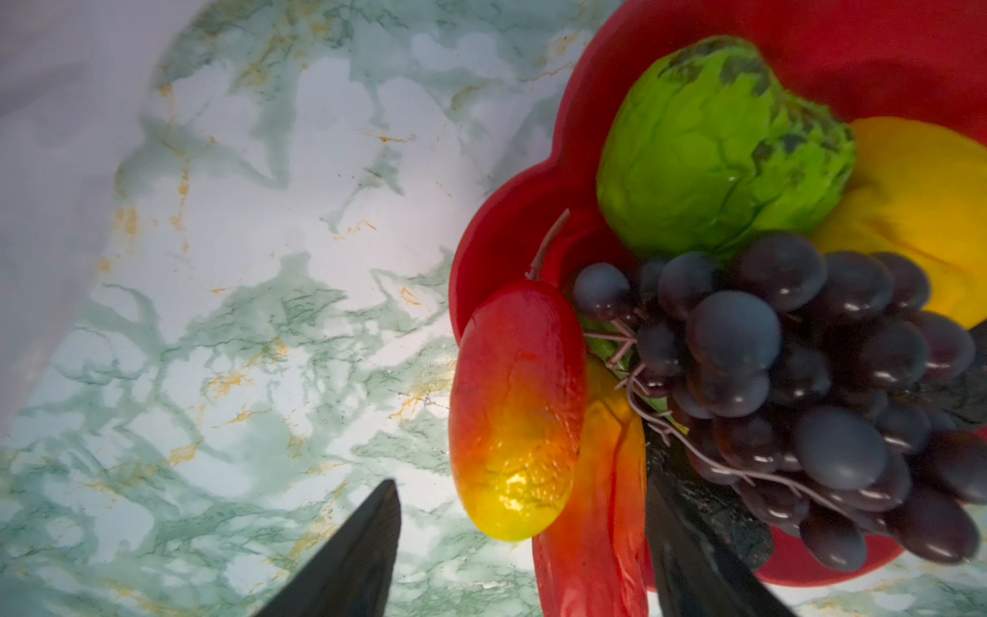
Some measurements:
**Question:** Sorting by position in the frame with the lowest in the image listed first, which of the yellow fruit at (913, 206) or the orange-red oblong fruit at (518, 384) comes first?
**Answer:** the orange-red oblong fruit

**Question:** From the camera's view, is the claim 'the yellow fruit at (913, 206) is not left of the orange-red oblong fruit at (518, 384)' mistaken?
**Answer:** no

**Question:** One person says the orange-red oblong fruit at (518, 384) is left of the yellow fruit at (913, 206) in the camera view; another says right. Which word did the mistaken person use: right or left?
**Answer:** right

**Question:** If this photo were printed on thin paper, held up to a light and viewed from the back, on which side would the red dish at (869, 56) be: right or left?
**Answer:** left

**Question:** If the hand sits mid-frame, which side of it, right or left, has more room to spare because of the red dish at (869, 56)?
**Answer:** left

